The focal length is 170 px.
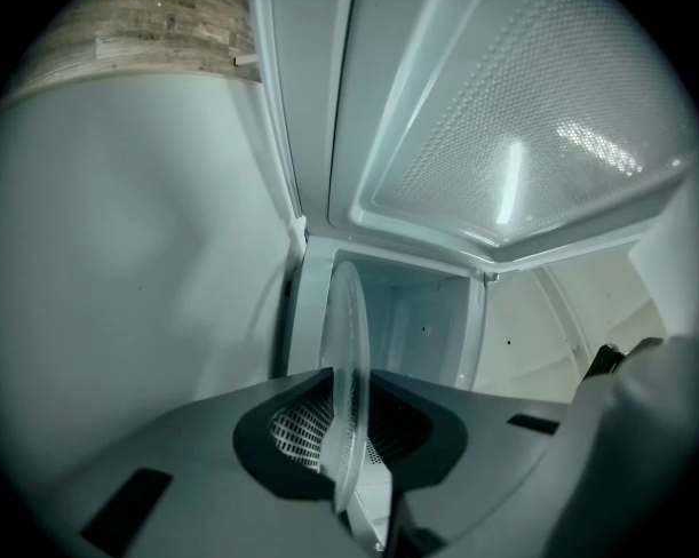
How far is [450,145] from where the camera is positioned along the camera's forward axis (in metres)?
0.061

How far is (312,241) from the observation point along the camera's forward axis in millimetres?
165

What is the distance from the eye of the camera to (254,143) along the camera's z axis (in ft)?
0.203

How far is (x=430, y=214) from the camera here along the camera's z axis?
0.387 ft

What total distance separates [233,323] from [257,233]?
2.17 inches

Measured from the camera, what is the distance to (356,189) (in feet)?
0.298

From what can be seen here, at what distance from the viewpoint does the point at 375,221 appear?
129mm

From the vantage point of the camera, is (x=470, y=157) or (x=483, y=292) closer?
(x=470, y=157)

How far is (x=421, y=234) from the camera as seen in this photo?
0.135 metres

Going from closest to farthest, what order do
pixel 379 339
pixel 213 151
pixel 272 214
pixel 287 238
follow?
1. pixel 213 151
2. pixel 272 214
3. pixel 287 238
4. pixel 379 339

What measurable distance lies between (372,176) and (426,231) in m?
0.071

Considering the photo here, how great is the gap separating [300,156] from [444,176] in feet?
0.251

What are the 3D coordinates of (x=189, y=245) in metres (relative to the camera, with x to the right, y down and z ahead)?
(-0.053, -0.011, 0.044)

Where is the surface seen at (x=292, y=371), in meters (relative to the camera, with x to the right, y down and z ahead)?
(-0.054, 0.087, 0.146)

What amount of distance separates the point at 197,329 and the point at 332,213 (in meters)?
0.104

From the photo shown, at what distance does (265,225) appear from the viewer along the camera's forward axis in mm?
108

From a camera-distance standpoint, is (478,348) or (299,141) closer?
(299,141)
